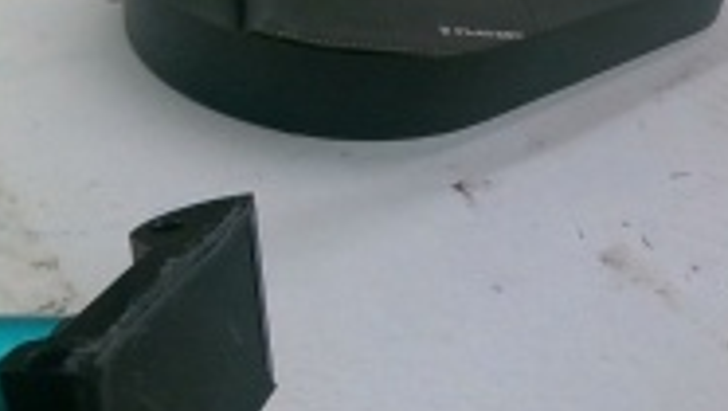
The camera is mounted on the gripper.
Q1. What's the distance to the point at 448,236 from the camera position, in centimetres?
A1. 24.4 centimetres

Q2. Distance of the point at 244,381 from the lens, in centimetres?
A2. 9.8 centimetres

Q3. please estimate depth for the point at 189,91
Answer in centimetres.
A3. 28.4 centimetres

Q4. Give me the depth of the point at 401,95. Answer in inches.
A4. 10.6 inches

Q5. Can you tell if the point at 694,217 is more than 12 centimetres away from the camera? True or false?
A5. True

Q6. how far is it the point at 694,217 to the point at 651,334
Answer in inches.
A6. 2.4 inches

